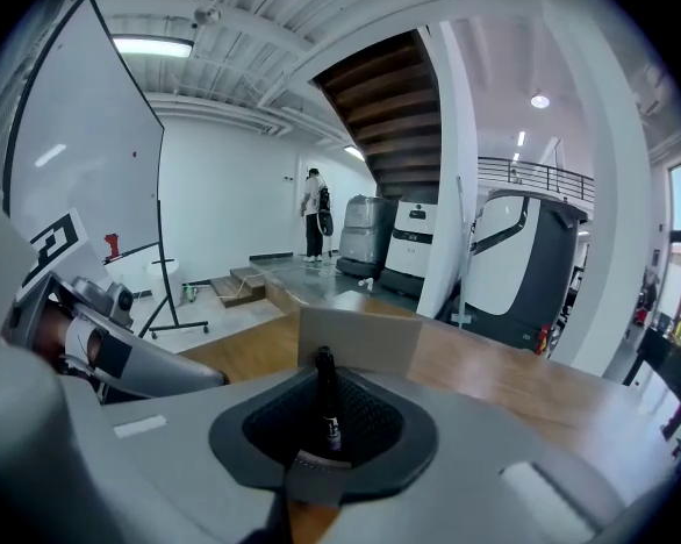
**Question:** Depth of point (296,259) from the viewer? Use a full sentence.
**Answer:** The camera sees point (296,259) at a depth of 3098 mm.

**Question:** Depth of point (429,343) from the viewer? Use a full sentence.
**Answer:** The camera sees point (429,343) at a depth of 346 mm.

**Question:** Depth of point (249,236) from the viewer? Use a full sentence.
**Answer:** The camera sees point (249,236) at a depth of 2732 mm.

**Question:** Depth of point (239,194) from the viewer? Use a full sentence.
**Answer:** The camera sees point (239,194) at a depth of 2459 mm.

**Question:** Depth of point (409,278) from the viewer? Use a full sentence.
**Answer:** The camera sees point (409,278) at a depth of 1758 mm.

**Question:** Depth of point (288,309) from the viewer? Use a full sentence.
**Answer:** The camera sees point (288,309) at a depth of 1735 mm.

